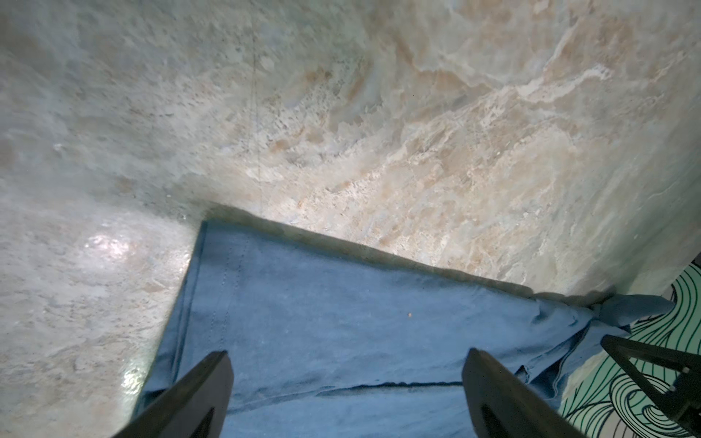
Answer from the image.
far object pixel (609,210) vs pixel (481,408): Pixel (609,210)
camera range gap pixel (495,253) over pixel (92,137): 12.7 cm
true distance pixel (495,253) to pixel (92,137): 26.9 cm
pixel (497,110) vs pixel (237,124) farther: Pixel (497,110)
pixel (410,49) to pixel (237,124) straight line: 9.0 cm
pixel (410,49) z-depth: 12.2 cm
